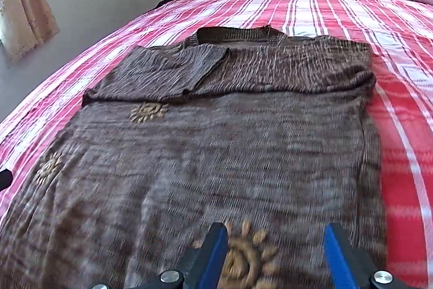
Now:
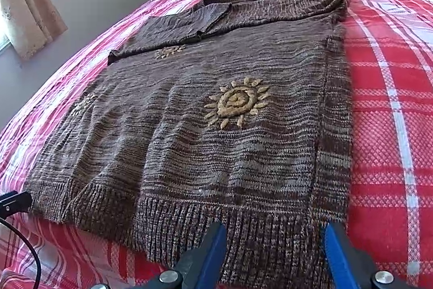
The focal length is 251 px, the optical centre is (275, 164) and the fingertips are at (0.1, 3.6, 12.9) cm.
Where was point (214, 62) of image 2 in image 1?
[201, 165]
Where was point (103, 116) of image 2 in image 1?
[65, 213]
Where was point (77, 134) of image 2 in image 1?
[40, 222]
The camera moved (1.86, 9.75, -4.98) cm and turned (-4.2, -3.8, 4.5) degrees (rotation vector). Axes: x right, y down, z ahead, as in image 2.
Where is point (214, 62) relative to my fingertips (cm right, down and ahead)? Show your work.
Same point in image 1: (201, 165)
Lens distortion: too large to triangulate
Depth by eye ~ 24.3 cm
Right of the camera ~ -6.4 cm
Down from the camera ~ -10.7 cm
Offset = (right, down, depth) - fingertips = (-6.4, -10.7, 24.3) - (0.1, 3.6, 12.9) = (-6.5, -14.3, 11.4) cm
If I closed now, would that point be between the fingertips? no
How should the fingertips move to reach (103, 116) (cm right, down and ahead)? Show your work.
Same point in image 1: (65, 213)
Lens distortion: too large to triangulate
Depth by eye ~ 22.1 cm
Right of the camera ~ -18.7 cm
Down from the camera ~ -5.1 cm
Offset = (right, down, depth) - fingertips = (-18.7, -5.1, 22.1) - (0.1, 3.6, 12.9) = (-18.8, -8.7, 9.2) cm
If I closed now, would that point be between the fingertips? no
